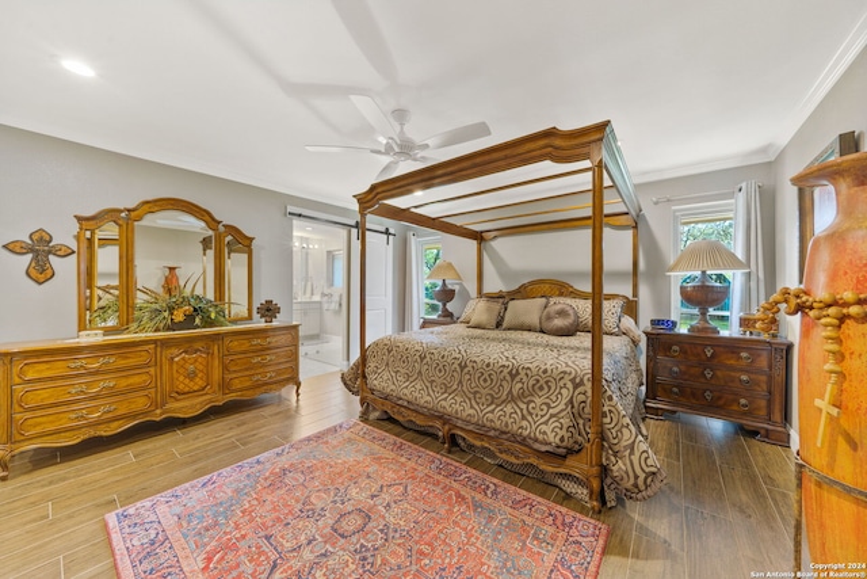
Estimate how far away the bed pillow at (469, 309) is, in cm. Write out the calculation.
Endpoints: (475, 297), (462, 323)
Physical size ~ 36.1 cm
Apparent size = sqrt((475 - 462)**2 + (323 - 297)**2) = 29 px
Focal length ~ 330 px
Depth = focal length * physical size / apparent size = 330 * 36.1 / 29 = 410.8 cm
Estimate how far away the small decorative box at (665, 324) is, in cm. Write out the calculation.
Endpoints: (649, 323), (676, 325)
Physical size ~ 25.8 cm
Apparent size = sqrt((676 - 649)**2 + (325 - 323)**2) = 27 px
Depth = focal length * physical size / apparent size = 330 * 25.8 / 27 = 315.3 cm
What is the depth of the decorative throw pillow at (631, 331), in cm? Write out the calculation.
Endpoints: (620, 318), (642, 340)
Physical size ~ 29.5 cm
Apparent size = sqrt((642 - 620)**2 + (340 - 318)**2) = 31 px
Depth = focal length * physical size / apparent size = 330 * 29.5 / 31 = 314.0 cm
